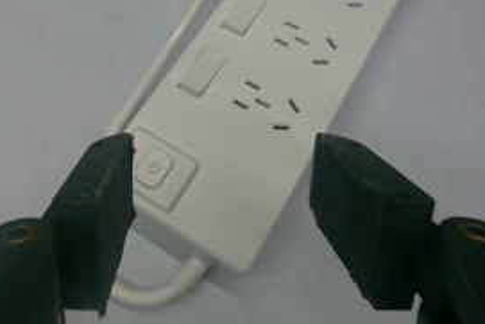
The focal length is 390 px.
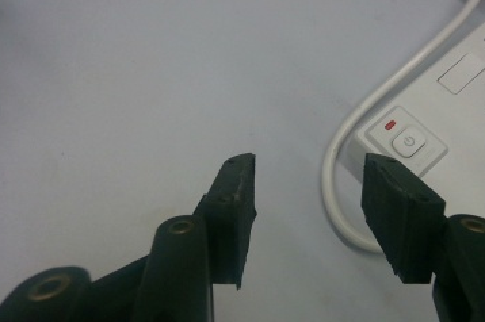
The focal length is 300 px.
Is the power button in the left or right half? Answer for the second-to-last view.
Left
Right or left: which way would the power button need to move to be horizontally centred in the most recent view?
Left
